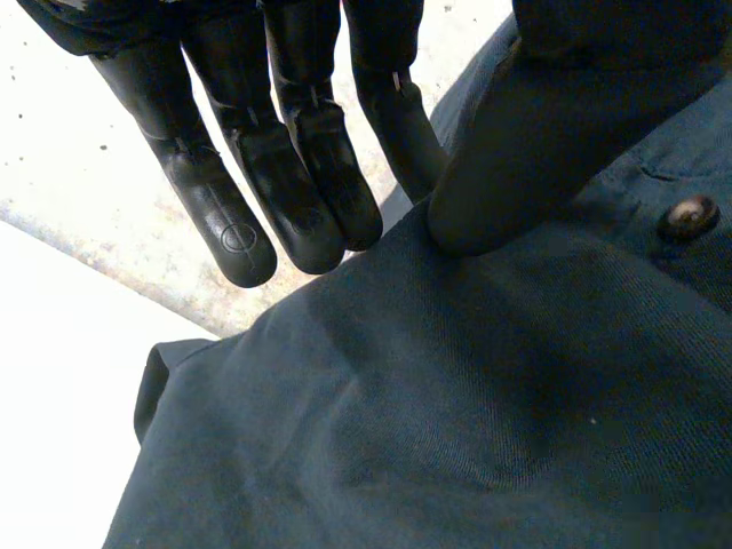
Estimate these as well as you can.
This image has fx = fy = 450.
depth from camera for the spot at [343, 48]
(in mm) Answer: Somewhere near 454 millimetres.
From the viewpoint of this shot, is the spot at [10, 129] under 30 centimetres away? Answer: no
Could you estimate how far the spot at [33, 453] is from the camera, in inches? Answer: It's roughly 17.8 inches from the lens.
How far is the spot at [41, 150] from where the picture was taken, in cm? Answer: Estimated at 47.3 centimetres.
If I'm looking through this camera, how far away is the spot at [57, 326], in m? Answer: About 0.452 metres from the camera.
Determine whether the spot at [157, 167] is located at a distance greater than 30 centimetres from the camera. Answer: yes
